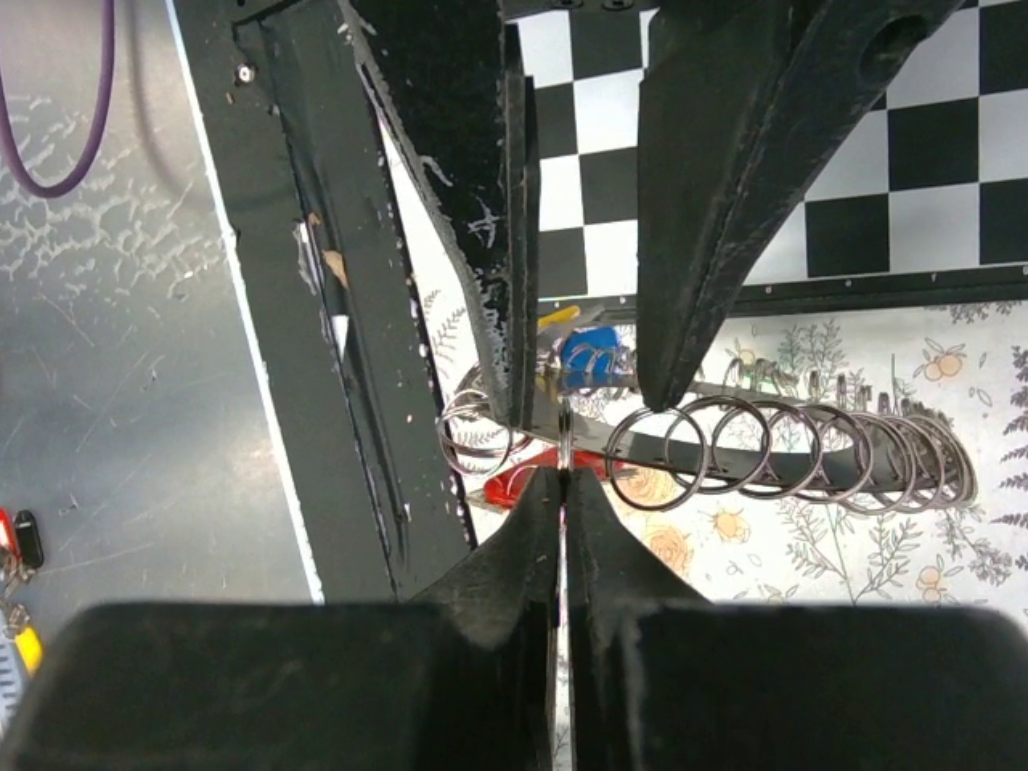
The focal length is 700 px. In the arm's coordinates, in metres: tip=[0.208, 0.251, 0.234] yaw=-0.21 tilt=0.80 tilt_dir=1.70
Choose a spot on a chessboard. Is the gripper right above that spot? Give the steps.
Chessboard: pixel (1019, 183)
Where the gripper would land: (712, 373)
Error right in the image ~ 0.130 m
Error up in the image ~ 0.085 m
Image right, in the arm's axes = (cos(yaw), sin(yaw)) = (cos(-0.21), sin(-0.21)) = (0.978, -0.208)
Image up, in the arm's axes = (-sin(yaw), cos(yaw)) = (0.208, 0.978)
Move = error right * image right + error up * image up = 0.130 * (0.978, -0.208) + 0.085 * (0.208, 0.978) = (0.145, 0.056) m
New position = tip + move = (0.208, 0.251) + (0.145, 0.056) = (0.353, 0.307) m
Distance to move = sqrt(0.145**2 + 0.056**2) = 0.155 m
Lined up (within 0.02 m)? 0.155 >= 0.02, so no
